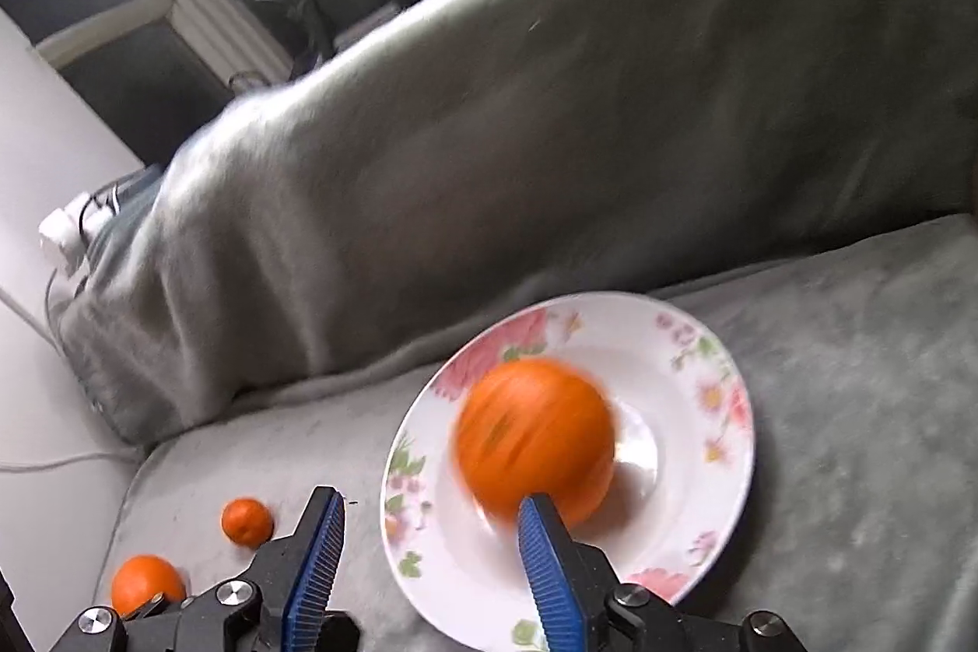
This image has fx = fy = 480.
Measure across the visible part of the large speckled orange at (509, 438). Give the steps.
True size ~ 6.4 cm
Edge pixels: (453, 434), (614, 446)
Apparent size = sqrt((614 - 453)**2 + (446 - 434)**2) = 161 px
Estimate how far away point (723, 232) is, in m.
0.213
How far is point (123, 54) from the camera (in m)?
0.625
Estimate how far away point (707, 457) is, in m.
0.166
